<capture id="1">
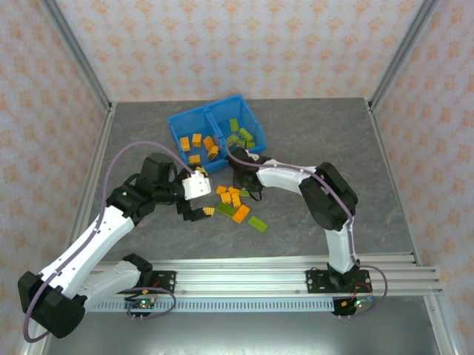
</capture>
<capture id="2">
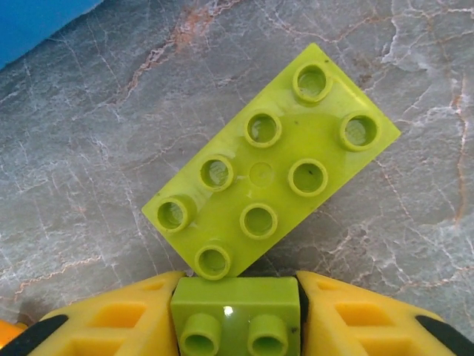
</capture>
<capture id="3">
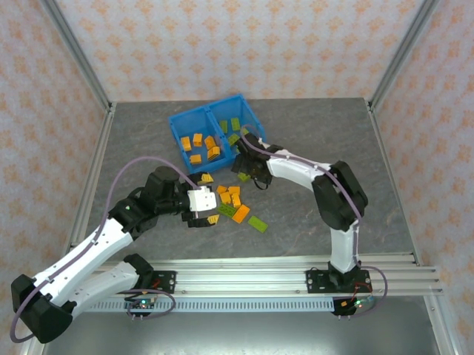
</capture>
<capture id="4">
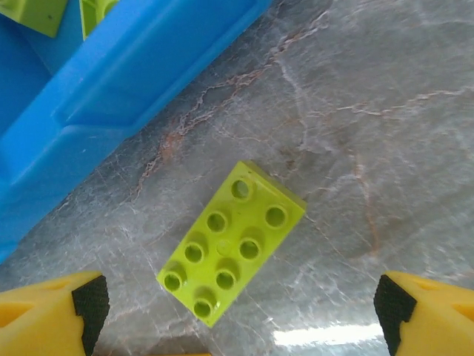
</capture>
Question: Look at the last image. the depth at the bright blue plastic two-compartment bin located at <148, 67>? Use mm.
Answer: 90

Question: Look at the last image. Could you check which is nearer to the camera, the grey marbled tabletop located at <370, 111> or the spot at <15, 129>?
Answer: spot at <15, 129>

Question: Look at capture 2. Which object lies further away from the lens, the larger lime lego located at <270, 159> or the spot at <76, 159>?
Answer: spot at <76, 159>

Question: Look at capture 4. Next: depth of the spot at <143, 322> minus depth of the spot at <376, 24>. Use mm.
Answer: 37

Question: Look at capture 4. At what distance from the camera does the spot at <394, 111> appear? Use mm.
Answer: 113

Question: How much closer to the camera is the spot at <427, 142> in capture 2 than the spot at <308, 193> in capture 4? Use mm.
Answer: 38

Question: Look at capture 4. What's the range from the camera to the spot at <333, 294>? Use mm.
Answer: 124

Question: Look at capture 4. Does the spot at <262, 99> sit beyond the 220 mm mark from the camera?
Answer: Nope.

